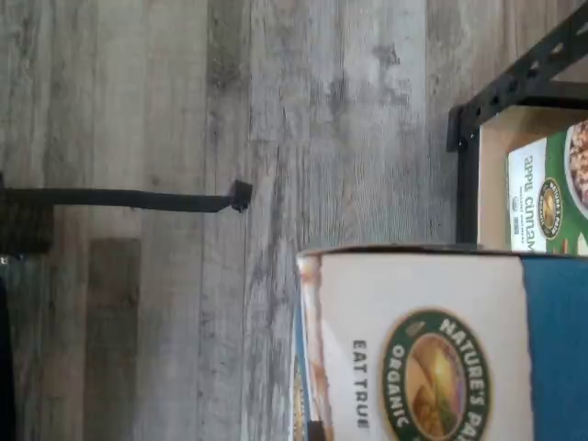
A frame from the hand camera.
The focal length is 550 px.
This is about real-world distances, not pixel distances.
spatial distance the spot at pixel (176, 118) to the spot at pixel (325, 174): 177 mm
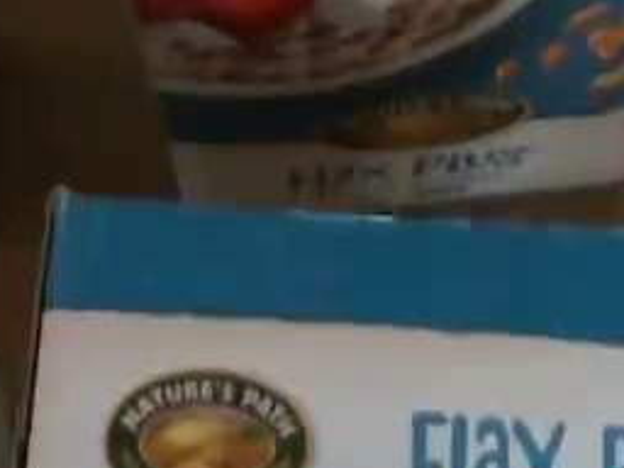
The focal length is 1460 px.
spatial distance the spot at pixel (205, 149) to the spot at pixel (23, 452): 155 mm
